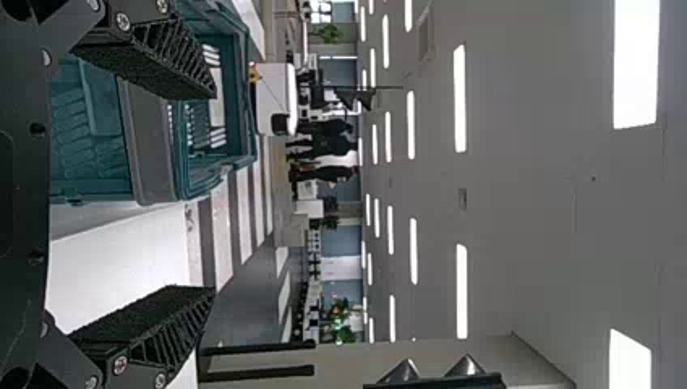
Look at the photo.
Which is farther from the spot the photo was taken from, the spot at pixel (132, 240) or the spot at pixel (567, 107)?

the spot at pixel (567, 107)

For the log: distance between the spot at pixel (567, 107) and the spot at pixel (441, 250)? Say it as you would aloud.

three hundred eleven centimetres

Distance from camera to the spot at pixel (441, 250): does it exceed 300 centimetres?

yes

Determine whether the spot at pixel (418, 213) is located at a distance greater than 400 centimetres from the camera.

yes

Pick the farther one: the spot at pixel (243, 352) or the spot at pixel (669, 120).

the spot at pixel (243, 352)

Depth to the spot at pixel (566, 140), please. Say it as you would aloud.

two hundred forty-four centimetres

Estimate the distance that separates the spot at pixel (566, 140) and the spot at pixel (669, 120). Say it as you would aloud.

seventy-five centimetres

